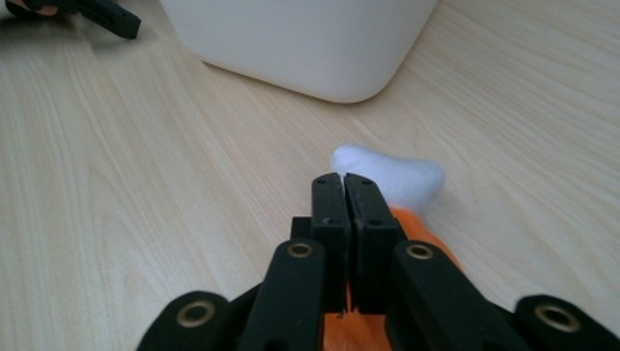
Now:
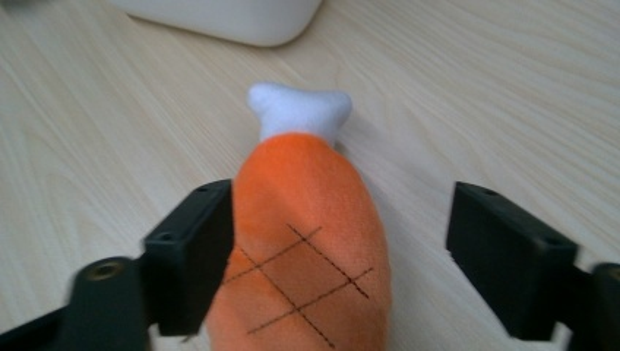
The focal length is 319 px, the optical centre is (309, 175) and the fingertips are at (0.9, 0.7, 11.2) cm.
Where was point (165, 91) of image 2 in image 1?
[232, 140]
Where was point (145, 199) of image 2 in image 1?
[199, 255]
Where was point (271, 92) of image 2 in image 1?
[360, 157]
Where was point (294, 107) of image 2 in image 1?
[387, 176]
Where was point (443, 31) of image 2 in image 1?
[534, 102]
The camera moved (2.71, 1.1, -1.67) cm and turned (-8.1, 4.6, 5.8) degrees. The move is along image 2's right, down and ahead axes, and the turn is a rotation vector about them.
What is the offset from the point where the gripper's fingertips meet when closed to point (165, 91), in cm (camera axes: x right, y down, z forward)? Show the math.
Match in image 1: (232, 140)
Lens distortion: small
With the camera's turn undone = (232, 140) rotated by (8.1, -4.6, -5.8) degrees = (196, 102)
Shift in x = 196 − 165 = 31 px
Pixels from centre = 196 − 309 = -113 px
Depth = (focal length × move right − pixels from centre × move ahead) ÷ shift = (319 × 2.71 − (-113) × (-1.67)) ÷ 31 = (864.49 − 188.71) ÷ 31 = 675.78 ÷ 31 = 21.8 cm
Right of the camera = (x − centre x) × depth ÷ focal length = (165 − 309) × 21.8 ÷ 319 = -9.8 cm
Down from the camera = (y − centre y) × depth ÷ focal length = (91 − 175) × 21.8 ÷ 319 = -5.7 cm
Offset = (right, down, depth) − fingertips = (-9.8, -5.7, 21.8) − (0.9, 0.7, 11.2) = (-10.7, -6.4, 10.6) cm
Between the fingers? no
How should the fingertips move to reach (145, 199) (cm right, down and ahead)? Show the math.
Match in image 1: (199, 255)
Lens distortion: small
With the camera's turn undone = (199, 255) rotated by (8.1, -4.6, -5.8) degrees = (180, 222)
Shift in x = 180 − 145 = 35 px
Pixels from centre = 180 − 309 = -129 px
Depth = (focal length × move right − pixels from centre × move ahead) ÷ shift = (319 × 2.71 − (-129) × (-1.67)) ÷ 35 = (864.49 − 215.43) ÷ 35 = 649.06 ÷ 35 = 18.5 cm
Right of the camera = (x − centre x) × depth ÷ focal length = (145 − 309) × 18.5 ÷ 319 = -9.5 cm
Down from the camera = (y − centre y) × depth ÷ focal length = (199 − 175) × 18.5 ÷ 319 = 1.4 cm
Offset = (right, down, depth) − fingertips = (-9.5, 1.4, 18.5) − (0.9, 0.7, 11.2) = (-10.4, 0.7, 7.3) cm
Between the fingers? no
